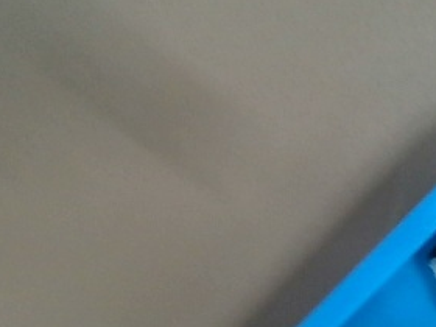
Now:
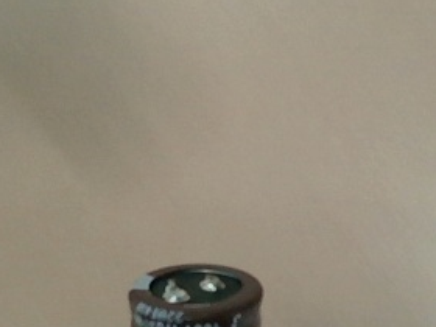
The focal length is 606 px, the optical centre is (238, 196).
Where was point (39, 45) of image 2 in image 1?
out of view
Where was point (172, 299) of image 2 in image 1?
moved
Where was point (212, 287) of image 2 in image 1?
moved
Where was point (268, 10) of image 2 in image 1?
out of view
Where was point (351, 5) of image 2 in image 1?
out of view
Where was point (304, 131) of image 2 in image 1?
out of view
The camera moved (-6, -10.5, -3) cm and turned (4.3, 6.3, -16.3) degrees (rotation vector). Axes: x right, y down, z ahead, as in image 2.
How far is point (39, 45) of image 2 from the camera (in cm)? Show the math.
In image 1: out of view, so can't triangulate
Estimated depth ≈ 28.9 cm
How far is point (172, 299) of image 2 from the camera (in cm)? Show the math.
In image 1: it moved, so can't triangulate
Estimated depth ≈ 13.3 cm
